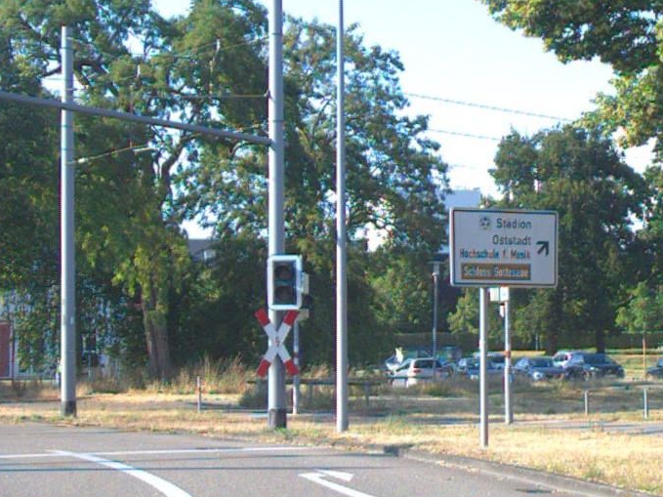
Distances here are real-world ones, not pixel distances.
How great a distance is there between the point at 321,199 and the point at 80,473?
36589 millimetres

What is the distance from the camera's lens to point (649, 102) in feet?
63.3

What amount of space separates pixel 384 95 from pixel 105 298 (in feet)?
41.5

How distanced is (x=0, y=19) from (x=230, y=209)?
41.9 feet

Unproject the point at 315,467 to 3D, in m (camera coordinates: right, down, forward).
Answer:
(-0.21, 2.79, 21.10)

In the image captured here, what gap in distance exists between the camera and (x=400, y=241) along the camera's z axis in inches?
2278

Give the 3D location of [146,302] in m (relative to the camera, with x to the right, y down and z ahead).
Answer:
(-6.00, 1.69, 52.14)

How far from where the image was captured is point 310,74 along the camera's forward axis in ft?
198

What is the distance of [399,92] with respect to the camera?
60608mm

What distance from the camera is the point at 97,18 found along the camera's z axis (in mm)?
46948

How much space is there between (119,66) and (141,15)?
2445 mm

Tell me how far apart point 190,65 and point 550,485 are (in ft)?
96.8

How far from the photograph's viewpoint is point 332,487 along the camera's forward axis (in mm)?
17710

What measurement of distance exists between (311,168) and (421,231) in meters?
5.16

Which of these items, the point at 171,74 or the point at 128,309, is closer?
the point at 171,74

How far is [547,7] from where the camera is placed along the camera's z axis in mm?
17799

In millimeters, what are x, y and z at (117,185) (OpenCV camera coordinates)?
(-6936, -1948, 52520)

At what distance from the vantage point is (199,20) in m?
46.8

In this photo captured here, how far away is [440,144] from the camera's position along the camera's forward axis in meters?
59.7
